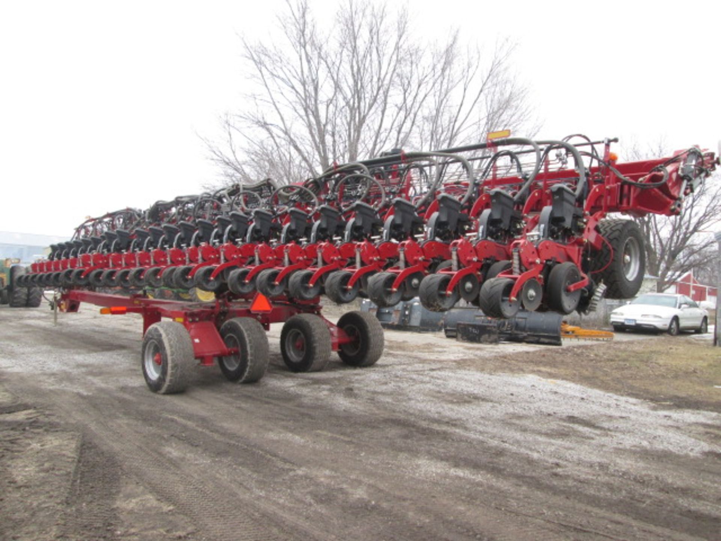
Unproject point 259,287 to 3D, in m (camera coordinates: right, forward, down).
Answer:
(-1.30, 7.64, 0.23)

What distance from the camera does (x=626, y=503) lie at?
4207 millimetres

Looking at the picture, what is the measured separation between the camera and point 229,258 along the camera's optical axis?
8.41 metres

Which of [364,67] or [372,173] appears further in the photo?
[364,67]

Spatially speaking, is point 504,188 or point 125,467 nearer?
point 125,467

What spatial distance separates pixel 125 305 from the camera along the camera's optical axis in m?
10.3

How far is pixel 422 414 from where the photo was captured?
6.71m

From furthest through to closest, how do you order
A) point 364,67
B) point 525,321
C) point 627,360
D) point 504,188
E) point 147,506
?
point 364,67, point 525,321, point 627,360, point 504,188, point 147,506

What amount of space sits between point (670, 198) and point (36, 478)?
6.26 m

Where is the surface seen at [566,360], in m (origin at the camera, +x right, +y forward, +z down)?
(4.00, 11.52, 1.75)

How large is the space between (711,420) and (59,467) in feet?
22.4

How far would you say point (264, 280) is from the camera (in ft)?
24.9

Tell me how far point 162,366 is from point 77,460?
9.20 ft

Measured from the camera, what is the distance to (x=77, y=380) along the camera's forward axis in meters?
8.43

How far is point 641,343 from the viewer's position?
14.9m

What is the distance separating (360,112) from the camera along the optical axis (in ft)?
79.7

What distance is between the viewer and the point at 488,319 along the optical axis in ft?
47.0

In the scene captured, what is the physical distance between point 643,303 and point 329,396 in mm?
15084

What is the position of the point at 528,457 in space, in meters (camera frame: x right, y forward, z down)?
(1.47, 5.21, 1.65)

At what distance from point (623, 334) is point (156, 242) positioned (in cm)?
1421

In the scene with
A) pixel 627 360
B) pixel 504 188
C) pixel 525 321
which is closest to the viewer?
pixel 504 188

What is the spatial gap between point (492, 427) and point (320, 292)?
2513 mm

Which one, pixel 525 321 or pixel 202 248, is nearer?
pixel 202 248
